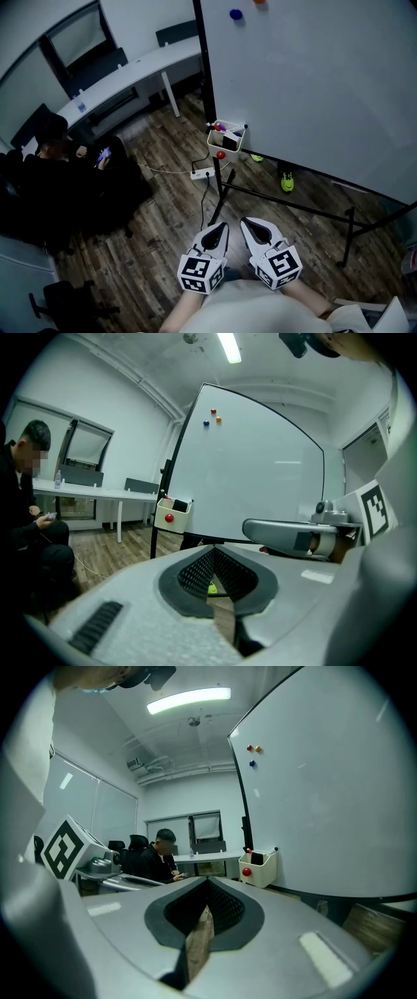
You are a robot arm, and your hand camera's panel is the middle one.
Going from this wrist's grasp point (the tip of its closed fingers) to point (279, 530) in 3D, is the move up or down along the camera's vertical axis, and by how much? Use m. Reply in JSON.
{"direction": "up", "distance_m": 0.024}

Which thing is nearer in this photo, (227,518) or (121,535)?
(227,518)

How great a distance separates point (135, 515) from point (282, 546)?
2610 millimetres

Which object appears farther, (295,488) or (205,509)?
(295,488)

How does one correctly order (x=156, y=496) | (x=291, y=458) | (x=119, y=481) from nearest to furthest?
1. (x=291, y=458)
2. (x=119, y=481)
3. (x=156, y=496)

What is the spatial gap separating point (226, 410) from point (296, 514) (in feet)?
2.52

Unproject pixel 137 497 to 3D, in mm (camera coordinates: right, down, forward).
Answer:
(-1202, -8, 1410)

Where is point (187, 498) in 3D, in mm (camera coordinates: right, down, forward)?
(-101, 1, 433)

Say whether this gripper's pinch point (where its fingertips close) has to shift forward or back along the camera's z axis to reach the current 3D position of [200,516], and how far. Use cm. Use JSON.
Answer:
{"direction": "forward", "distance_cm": 33.6}

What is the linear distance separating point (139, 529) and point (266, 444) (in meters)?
2.47

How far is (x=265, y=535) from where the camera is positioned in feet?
0.27

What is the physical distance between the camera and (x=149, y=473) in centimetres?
208.7

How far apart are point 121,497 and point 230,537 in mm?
1561

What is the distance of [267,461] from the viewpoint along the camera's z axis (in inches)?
18.49

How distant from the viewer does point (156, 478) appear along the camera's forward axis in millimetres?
2245

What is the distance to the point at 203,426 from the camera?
420 mm

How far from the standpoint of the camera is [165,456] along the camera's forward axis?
2.25 metres

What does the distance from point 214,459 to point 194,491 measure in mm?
172

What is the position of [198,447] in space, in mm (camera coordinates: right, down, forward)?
(-53, -240, 425)

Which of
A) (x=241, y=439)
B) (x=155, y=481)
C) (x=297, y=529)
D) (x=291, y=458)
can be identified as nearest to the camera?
(x=297, y=529)

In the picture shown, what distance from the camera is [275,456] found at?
47.5cm

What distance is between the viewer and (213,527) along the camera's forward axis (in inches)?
17.98

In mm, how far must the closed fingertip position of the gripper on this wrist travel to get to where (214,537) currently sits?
380

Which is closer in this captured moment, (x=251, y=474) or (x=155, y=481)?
(x=251, y=474)

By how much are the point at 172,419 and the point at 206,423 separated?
8.327ft

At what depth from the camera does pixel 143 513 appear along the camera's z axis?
2.13m

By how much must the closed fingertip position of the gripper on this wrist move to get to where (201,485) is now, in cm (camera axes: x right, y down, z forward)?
(-4.5, -10.9, 32.7)
